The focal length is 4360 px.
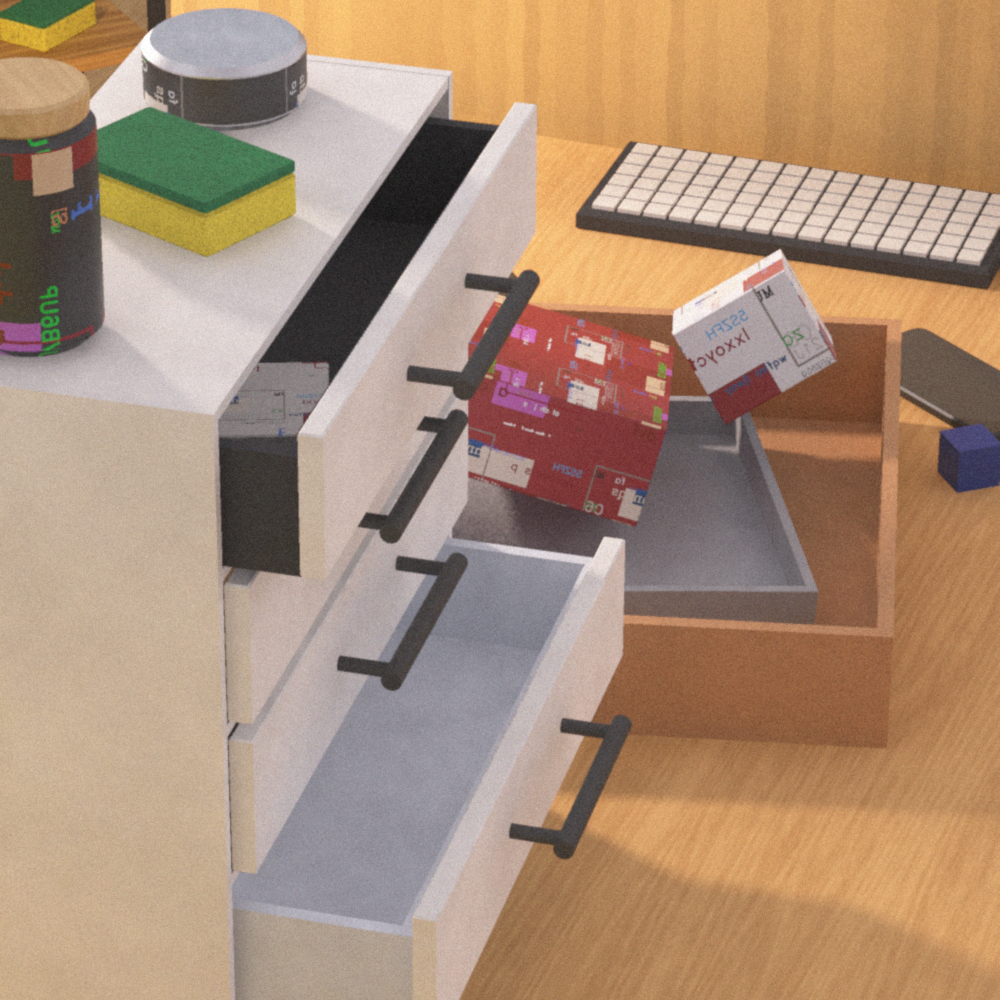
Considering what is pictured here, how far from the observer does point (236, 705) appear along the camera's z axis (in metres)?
2.04

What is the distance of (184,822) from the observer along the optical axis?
2.07 metres

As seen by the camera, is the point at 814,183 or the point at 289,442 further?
the point at 814,183

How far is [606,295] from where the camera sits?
3.02 metres

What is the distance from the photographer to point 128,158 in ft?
6.97

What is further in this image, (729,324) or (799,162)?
(799,162)

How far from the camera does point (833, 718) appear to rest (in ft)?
8.23

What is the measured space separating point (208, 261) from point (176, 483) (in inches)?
6.16

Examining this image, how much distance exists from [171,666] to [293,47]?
37.2 cm

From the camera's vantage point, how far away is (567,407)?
8.511 feet

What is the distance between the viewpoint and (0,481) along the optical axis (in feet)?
6.58

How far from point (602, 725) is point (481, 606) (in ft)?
0.54

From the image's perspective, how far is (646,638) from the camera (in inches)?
98.15

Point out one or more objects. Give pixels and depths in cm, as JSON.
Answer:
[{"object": "can", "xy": [225, 68], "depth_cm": 220.8}, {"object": "sponge", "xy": [190, 182], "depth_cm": 210.1}]

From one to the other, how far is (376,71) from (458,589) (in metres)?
0.31

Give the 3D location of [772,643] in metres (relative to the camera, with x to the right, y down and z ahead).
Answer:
(0.155, 0.082, 2.487)

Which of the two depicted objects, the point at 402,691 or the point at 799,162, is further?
the point at 799,162

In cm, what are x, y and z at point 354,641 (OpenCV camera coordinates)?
(-7.4, 7.2, 220.7)
